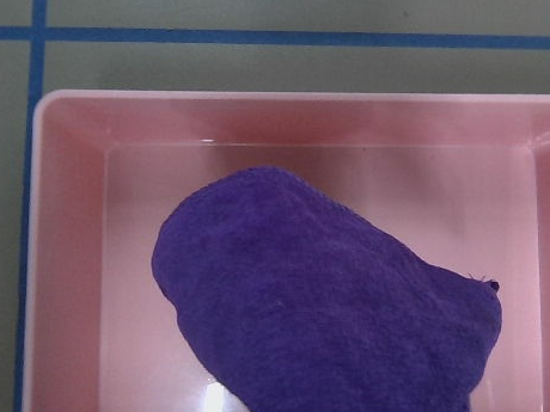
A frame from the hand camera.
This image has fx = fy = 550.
What's the distance to the spot at (148, 133) from the camera position, in centimeters?

Around 36.0 cm.

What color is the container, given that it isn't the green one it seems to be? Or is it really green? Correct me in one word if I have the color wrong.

Pink

Assess if the purple cloth at pixel (323, 326) is at a larger distance from the camera than the pink tray at pixel (73, 269).

No.

distance from camera to the spot at (17, 72), in centimeters?

That's 38.5 cm.

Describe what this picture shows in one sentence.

A crumpled purple cloth lies in a pink plastic tray on a grey surface marked with blue lines.

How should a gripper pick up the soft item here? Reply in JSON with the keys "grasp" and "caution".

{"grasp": "pinch a raised fold or edge of the fabric and lift slowly", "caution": "avoid pressing the jaws hard against the container's floor"}

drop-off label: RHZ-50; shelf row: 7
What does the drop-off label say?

It says RHZ-50.

The spot at (450, 104) is it farther from camera than the spot at (484, 259)?

No.

